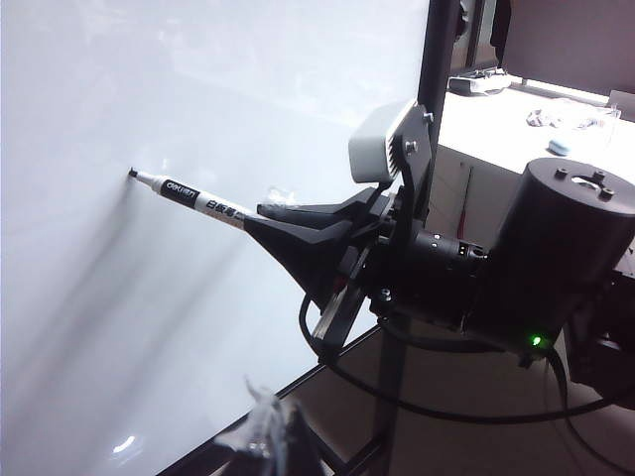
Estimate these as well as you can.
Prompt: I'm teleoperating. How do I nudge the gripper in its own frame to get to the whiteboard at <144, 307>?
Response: Move the gripper 15.2 cm to the left, 16.5 cm down and 25.1 cm forward.

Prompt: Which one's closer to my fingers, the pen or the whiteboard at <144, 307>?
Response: The closer one is the pen.

